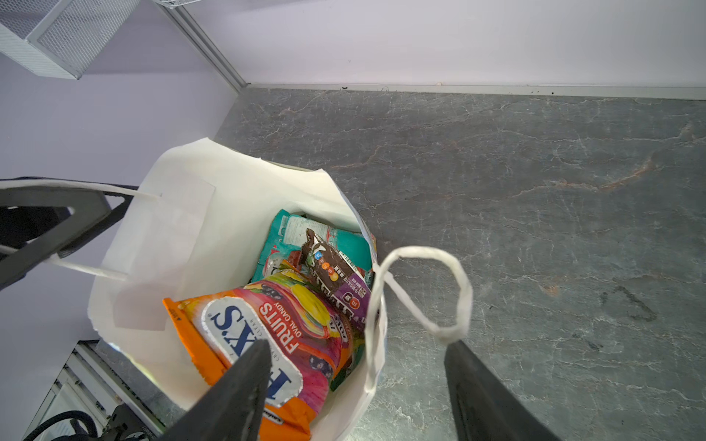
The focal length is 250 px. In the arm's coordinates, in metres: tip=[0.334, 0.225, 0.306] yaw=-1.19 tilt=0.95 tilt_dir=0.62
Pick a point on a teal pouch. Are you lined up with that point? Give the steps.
Teal pouch: at (294, 233)
Going straight down, the gripper lands at: (422, 346)
Error right in the picture ≈ -0.126 m
Error up in the picture ≈ 0.116 m
Picture right, in the arm's axes = (cos(yaw), sin(yaw)) = (cos(-1.19), sin(-1.19)) = (0.372, -0.928)
Picture up, in the arm's axes = (-sin(yaw), cos(yaw)) = (0.928, 0.372)
Move = error right * picture right + error up * picture up = -0.126 * (0.372, -0.928) + 0.116 * (0.928, 0.372) = (0.061, 0.160) m
Target = tip + move = (0.334, 0.225) + (0.061, 0.160) = (0.395, 0.385) m
Distance to move = sqrt(0.061^2 + 0.160^2) = 0.171 m
Lined up (within 0.02 m)? 0.171 >= 0.02, so no
